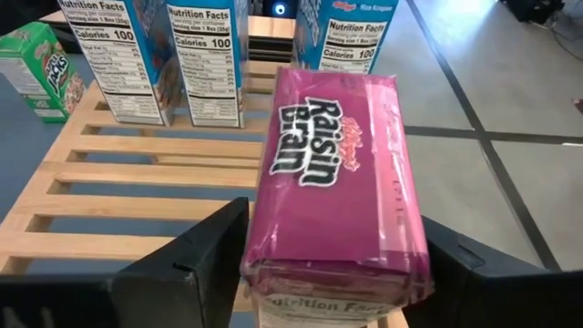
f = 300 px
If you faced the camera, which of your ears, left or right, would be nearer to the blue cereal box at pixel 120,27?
right
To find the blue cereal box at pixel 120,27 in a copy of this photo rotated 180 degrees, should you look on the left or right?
right
